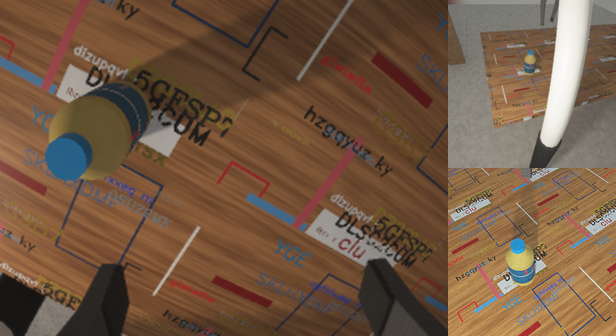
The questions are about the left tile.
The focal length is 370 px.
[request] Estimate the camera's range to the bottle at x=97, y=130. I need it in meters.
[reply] 0.242 m
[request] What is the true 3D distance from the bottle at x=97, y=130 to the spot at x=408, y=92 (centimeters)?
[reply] 29.8 cm
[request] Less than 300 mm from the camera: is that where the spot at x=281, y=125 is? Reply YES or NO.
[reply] NO
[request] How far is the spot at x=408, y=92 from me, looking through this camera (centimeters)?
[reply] 34.1 cm
